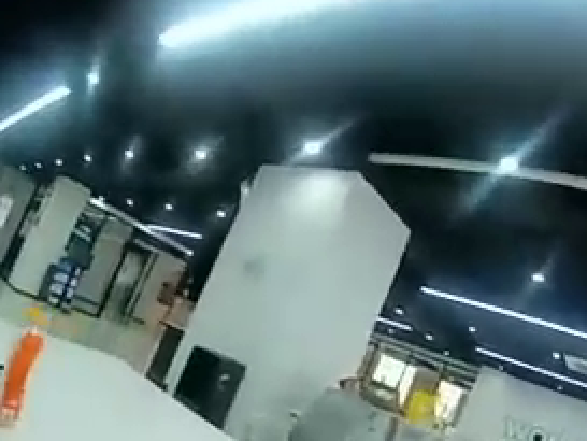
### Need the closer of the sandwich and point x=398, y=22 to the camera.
Not in frame

